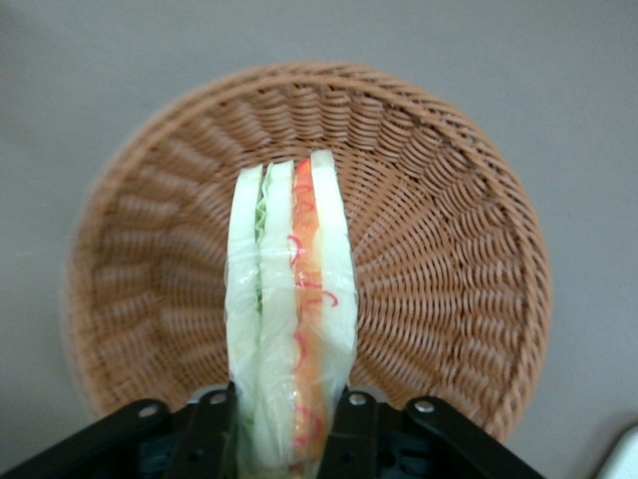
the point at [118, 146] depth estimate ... 28 cm.
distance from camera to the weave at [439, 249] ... 27 cm.
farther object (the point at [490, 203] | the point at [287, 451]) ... The point at [490, 203].
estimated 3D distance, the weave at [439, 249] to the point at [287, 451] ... 19 cm.
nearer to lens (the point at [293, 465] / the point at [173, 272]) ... The point at [293, 465].
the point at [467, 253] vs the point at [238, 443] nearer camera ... The point at [238, 443].
